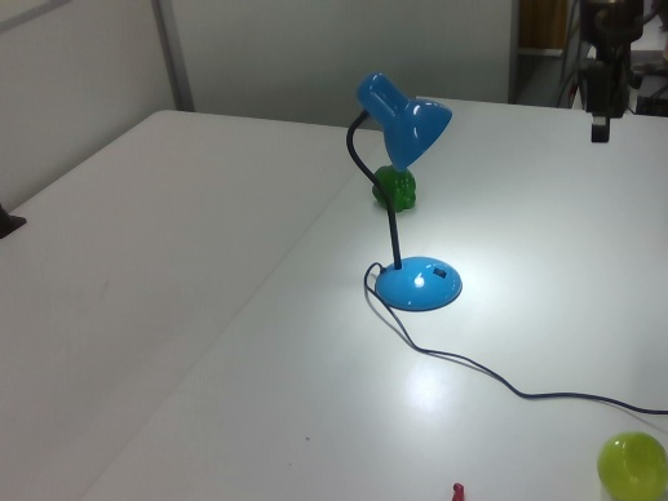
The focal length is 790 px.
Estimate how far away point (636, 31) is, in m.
0.93
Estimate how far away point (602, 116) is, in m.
0.96
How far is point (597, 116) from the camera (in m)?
0.96
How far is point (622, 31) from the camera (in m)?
0.92
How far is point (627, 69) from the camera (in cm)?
99.3
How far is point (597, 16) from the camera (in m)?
0.92
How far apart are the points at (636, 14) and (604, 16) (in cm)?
3.8
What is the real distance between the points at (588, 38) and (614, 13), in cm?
4.2
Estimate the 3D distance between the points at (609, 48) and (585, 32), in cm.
3.5
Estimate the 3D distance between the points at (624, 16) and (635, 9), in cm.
1.4
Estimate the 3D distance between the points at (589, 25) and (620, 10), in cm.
3.9
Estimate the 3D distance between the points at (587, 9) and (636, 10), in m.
0.06
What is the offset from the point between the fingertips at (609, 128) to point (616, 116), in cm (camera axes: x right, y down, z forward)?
1.8, -2.3, 3.2
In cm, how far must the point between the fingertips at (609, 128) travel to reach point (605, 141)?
5.0
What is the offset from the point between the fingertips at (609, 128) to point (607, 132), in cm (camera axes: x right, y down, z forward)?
-1.3, 1.6, -4.8
